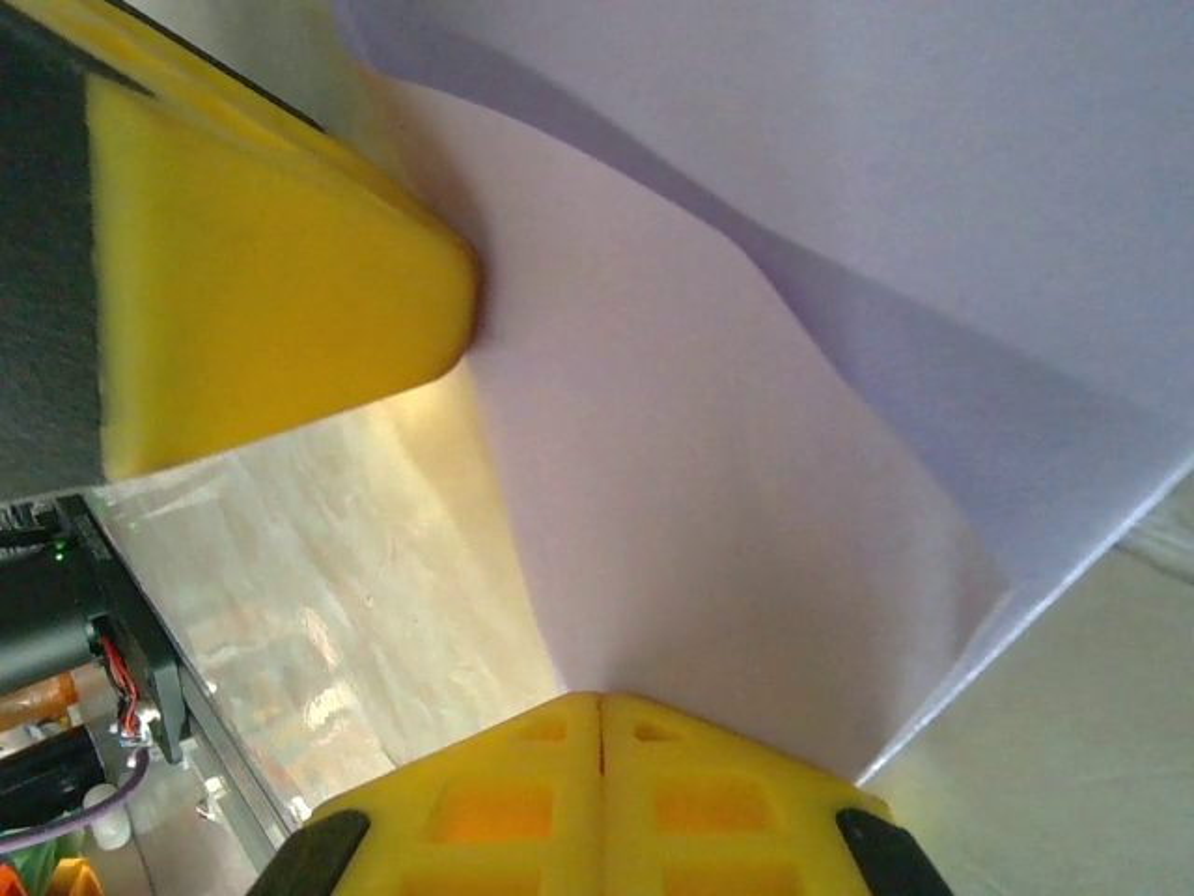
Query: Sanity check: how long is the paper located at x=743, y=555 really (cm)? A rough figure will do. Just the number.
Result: 8
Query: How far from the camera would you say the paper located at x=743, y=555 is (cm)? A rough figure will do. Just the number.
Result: 7
